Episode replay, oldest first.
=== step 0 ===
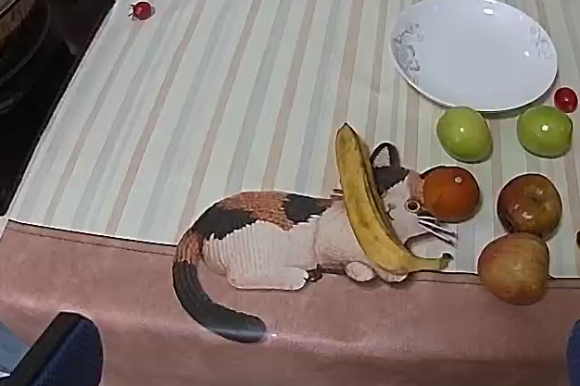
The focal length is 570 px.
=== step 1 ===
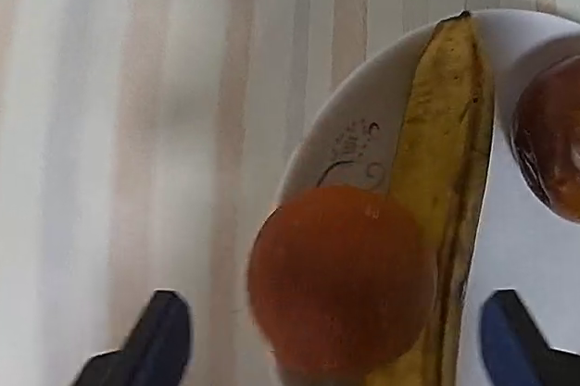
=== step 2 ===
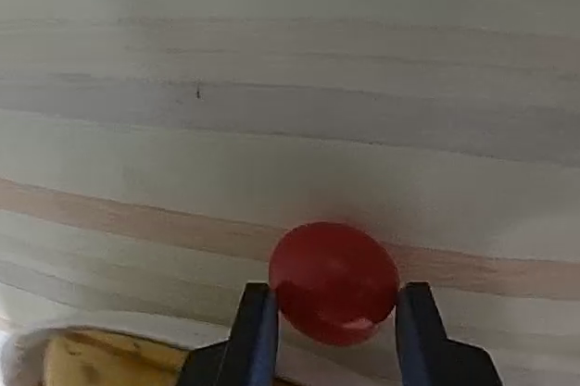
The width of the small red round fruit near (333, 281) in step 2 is 3.0 centimeters.
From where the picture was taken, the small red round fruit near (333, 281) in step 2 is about 12.0 centimeters away.
